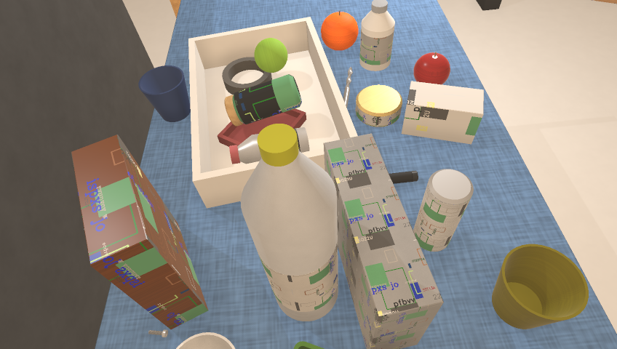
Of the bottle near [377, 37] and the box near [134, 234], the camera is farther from the bottle.
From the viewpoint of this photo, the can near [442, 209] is four hundred sixty-four millimetres away.
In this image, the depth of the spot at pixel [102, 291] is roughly nine hundred two millimetres.
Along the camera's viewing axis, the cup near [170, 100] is seven hundred five millimetres out.
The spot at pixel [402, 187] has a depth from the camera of six hundred twenty-six millimetres.
